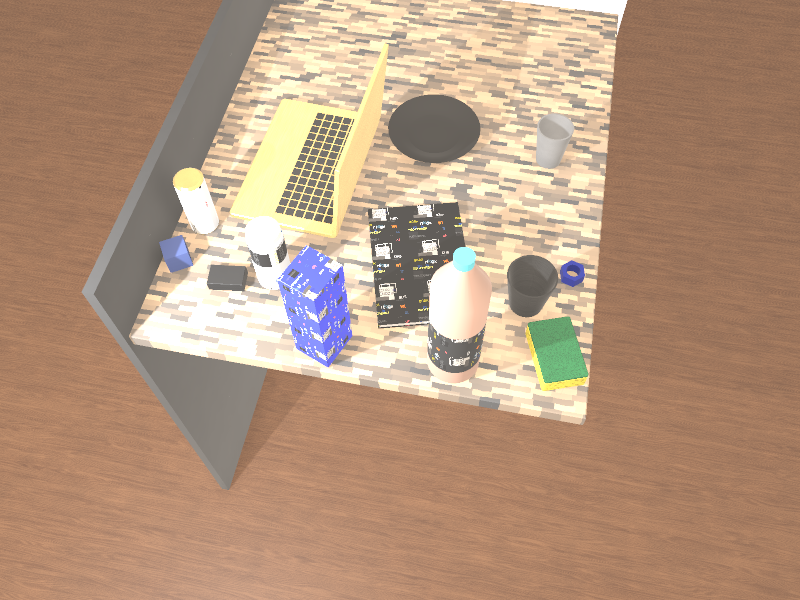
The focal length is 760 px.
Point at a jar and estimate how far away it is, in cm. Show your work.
Location: (267, 250)
Edges: (251, 257), (286, 248)
Span in the image = √((286 - 251)² + (257 - 248)²) = 36 px
Physical span ≈ 5.9 cm
Depth = focal length × physical span / span in the image = 760 × 5.9 / 36 = 124.6 cm
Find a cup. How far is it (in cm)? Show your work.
Location: (530, 282)
Edges: (532, 255), (532, 316)
Span in the image = 316 - 255 = 61 px
Physical span ≈ 10.4 cm
Depth = focal length × physical span / span in the image = 760 × 10.4 / 61 = 129.6 cm
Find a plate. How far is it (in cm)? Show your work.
Location: (434, 128)
Edges: (388, 128), (479, 128)
Span in the image = 479 - 388 = 91 px
Physical span ≈ 18.3 cm
Depth = focal length × physical span / span in the image = 760 × 18.3 / 91 = 152.8 cm
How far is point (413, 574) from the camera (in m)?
1.928
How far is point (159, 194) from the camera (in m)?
1.335
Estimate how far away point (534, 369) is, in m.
1.268
